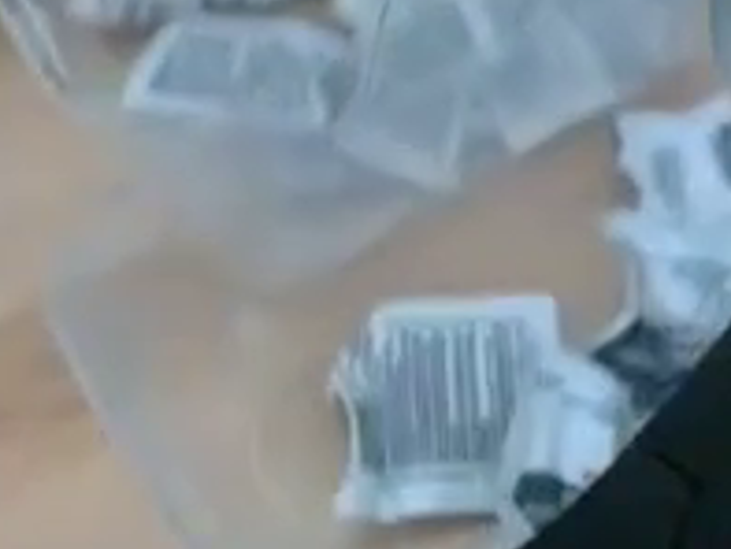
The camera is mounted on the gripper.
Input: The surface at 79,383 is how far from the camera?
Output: About 29.7 cm
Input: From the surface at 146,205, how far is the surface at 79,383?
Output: About 4.5 cm
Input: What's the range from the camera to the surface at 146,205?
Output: About 31.4 cm
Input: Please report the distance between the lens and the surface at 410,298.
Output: About 29.1 cm
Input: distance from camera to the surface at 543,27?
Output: About 30.7 cm
